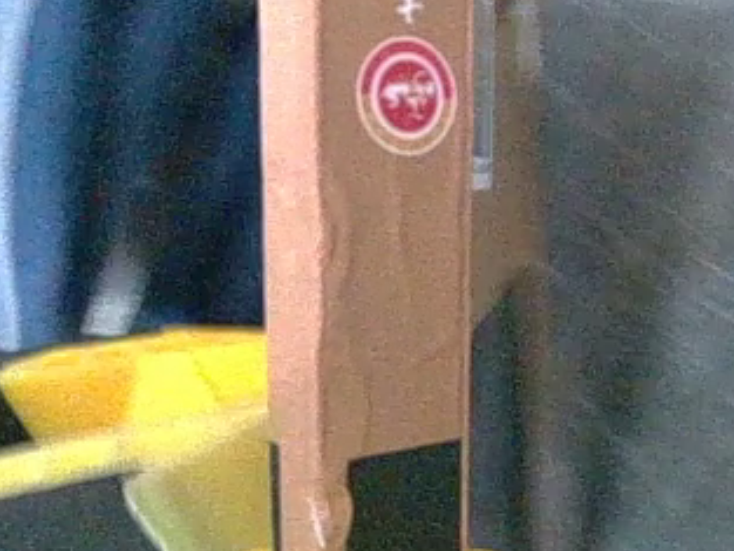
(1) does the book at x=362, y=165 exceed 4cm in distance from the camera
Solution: Yes.
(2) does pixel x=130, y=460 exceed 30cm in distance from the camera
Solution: No.
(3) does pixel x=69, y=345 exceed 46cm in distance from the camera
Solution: No.
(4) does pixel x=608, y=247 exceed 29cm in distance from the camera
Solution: No.
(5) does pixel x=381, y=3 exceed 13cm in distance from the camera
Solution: No.
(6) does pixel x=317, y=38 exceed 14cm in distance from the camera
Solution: No.
